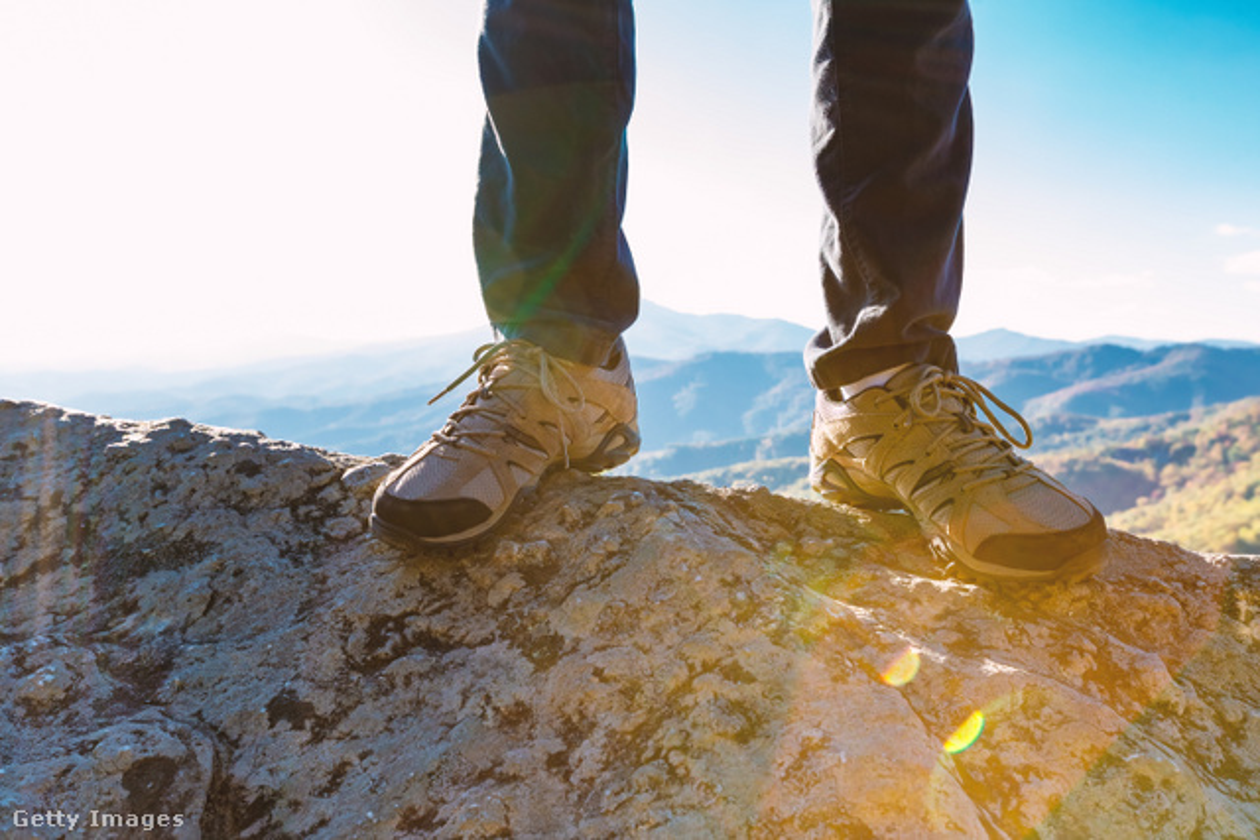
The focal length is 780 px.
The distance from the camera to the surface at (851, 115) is 64.6 centimeters.
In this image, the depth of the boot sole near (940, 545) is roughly 63.8 centimeters.
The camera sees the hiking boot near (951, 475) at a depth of 64.6 centimeters.
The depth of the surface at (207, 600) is 61.1 centimeters.
